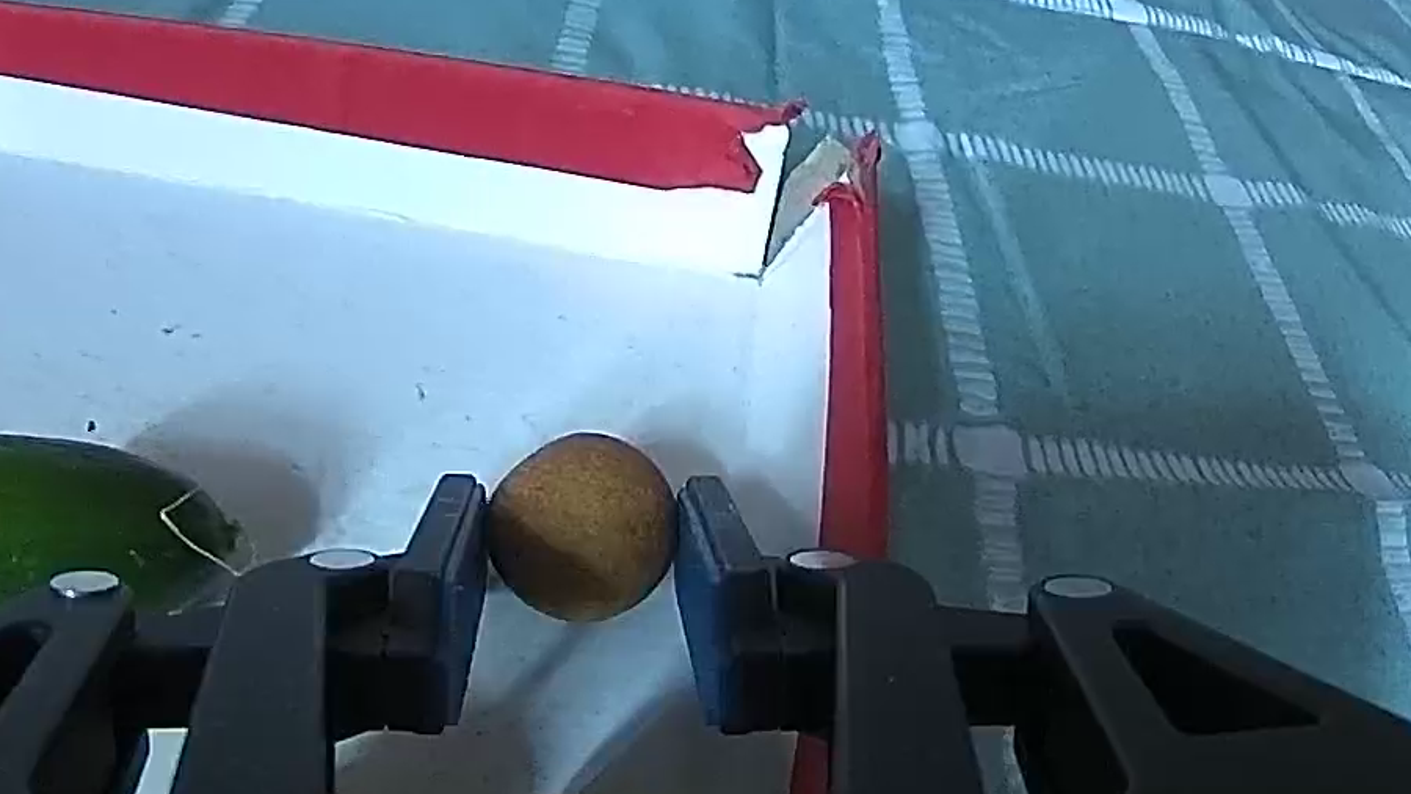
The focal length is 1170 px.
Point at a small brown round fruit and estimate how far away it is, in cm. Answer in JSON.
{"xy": [583, 526], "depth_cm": 13.3}
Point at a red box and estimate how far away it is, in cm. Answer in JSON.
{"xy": [215, 68], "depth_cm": 21.6}
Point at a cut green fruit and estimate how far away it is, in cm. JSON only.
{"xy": [74, 534], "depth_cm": 13.5}
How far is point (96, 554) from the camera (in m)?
0.14
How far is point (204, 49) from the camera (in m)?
0.21
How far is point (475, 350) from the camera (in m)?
0.20
